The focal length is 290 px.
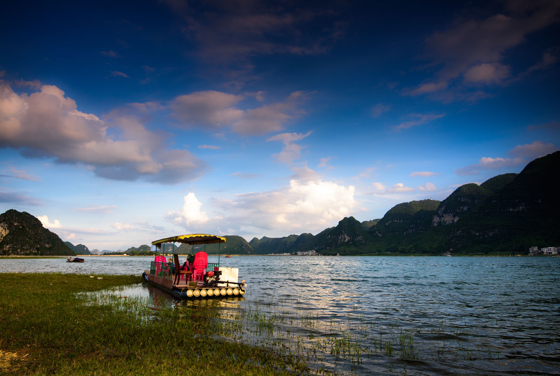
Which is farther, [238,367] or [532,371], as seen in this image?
[532,371]

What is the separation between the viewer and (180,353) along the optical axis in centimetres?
933

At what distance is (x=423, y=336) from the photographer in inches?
554

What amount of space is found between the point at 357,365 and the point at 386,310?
42.3 feet

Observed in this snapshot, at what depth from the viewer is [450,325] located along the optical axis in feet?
53.8

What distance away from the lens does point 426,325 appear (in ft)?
54.0

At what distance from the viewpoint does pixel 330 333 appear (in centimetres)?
1413

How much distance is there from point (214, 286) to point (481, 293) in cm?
2729

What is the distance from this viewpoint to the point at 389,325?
16.5 meters

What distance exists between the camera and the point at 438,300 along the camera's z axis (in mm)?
25922

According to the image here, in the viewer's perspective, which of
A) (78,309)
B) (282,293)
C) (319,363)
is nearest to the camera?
(319,363)

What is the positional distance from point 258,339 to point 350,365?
4054mm

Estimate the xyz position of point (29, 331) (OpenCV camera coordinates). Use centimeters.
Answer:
(-893, 513, 1023)

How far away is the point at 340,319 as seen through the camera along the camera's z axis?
699 inches

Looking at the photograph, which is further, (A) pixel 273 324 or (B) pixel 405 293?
(B) pixel 405 293

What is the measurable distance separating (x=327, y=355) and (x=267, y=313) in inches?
330

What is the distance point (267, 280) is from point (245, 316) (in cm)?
2881

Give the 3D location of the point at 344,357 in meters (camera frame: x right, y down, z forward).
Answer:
(2.41, 6.31, 10.70)

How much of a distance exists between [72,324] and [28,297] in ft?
30.0

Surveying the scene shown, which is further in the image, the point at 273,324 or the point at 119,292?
the point at 119,292

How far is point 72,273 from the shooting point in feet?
151

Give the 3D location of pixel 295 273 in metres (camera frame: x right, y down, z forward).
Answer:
(3.67, 19.65, 66.12)

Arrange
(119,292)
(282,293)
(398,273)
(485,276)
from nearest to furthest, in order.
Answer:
(119,292)
(282,293)
(485,276)
(398,273)
